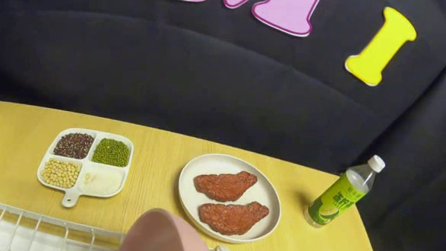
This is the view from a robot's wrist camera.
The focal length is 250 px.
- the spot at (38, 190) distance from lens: 12.1 in
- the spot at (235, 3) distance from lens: 18.2 in
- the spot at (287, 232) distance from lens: 16.2 in
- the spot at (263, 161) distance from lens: 22.6 in
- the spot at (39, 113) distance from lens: 18.0 in
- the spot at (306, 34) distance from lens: 20.8 in
